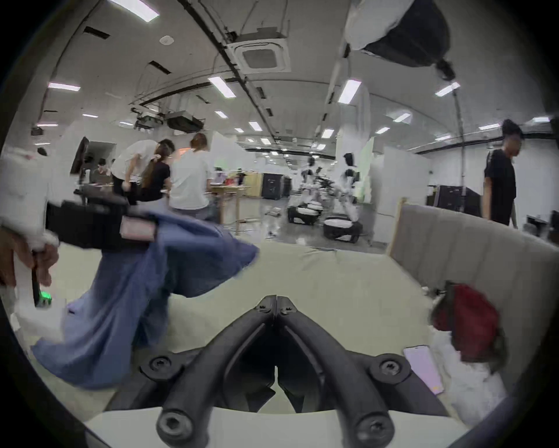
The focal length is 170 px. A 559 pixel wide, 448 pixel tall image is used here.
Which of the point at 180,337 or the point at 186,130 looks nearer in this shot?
the point at 180,337

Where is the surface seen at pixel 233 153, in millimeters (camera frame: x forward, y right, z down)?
(7231, -2172, -3376)

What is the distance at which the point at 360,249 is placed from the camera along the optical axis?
7.894 feet

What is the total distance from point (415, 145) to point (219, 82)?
316.53 inches

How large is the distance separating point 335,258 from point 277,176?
709.6 centimetres

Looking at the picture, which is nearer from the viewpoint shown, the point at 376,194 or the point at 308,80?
the point at 376,194

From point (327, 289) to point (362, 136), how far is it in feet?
19.580

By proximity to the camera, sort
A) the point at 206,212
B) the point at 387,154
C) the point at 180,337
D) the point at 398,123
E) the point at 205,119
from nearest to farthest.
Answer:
the point at 180,337
the point at 206,212
the point at 387,154
the point at 398,123
the point at 205,119

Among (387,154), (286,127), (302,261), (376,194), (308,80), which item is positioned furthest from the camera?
(286,127)

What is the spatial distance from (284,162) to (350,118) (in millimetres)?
3743

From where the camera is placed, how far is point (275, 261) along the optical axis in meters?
0.728

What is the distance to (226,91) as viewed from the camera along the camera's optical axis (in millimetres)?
3440

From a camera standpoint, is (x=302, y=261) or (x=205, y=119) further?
(x=205, y=119)

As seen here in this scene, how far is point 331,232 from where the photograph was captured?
8.912 ft

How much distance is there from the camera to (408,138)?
5.335 metres

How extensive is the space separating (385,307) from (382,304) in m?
0.022

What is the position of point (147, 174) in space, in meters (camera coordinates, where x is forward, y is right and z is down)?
(1.234, -1.294, -0.486)

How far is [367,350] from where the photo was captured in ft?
0.904

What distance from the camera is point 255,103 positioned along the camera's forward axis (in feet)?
15.522

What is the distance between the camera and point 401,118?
4680mm

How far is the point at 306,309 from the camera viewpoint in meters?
0.429

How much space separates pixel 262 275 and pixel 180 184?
1207 mm

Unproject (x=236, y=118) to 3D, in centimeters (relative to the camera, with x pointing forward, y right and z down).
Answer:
(651.5, -198.3, -491.1)
